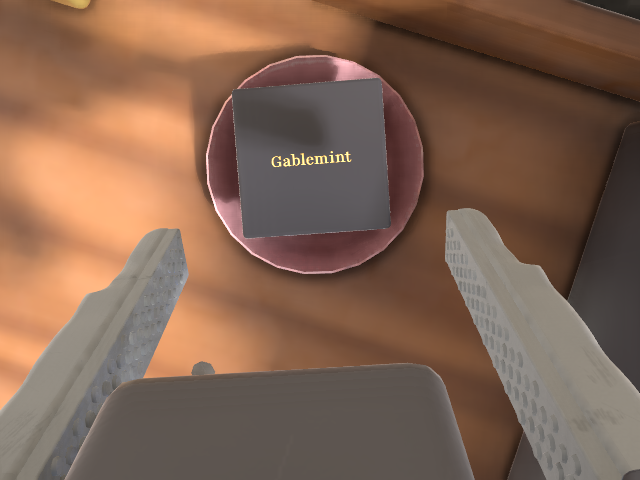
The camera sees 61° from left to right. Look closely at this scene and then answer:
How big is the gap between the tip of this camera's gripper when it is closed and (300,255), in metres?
0.141

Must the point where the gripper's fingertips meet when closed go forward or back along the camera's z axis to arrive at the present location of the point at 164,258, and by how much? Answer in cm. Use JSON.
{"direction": "back", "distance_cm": 1.9}

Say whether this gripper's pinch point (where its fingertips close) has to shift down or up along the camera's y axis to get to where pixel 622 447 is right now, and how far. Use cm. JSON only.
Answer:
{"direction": "down", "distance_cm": 2.9}

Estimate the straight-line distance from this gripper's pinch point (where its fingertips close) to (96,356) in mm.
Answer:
77

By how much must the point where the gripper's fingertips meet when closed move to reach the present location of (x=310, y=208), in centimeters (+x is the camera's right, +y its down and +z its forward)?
(-0.3, -1.6, 8.4)

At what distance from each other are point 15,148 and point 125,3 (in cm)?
10.6

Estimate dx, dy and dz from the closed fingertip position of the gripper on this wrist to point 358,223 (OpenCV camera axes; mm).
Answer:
(20, -9, 84)

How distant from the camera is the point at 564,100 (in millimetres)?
314

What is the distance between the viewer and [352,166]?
0.251 m

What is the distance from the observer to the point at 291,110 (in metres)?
0.250

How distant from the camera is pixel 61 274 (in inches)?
12.69

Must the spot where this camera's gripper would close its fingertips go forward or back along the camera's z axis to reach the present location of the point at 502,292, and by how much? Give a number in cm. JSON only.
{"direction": "back", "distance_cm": 4.9}

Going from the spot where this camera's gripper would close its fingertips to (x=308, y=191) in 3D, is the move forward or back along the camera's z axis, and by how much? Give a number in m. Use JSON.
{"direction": "forward", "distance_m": 0.084}

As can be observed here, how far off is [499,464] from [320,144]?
223 millimetres

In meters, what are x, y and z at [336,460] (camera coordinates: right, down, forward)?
(0.001, 0.016, 0.040)

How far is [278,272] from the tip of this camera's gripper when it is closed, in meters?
0.155

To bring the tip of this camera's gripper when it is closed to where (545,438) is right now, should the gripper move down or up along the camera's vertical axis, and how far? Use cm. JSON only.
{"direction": "down", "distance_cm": 3.3}

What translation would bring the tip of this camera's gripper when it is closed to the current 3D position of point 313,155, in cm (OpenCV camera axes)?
(-0.1, -4.0, 8.3)

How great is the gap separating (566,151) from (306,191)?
165 mm

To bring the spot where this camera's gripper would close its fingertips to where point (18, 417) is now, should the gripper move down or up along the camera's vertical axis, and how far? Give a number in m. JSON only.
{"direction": "down", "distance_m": 0.029}
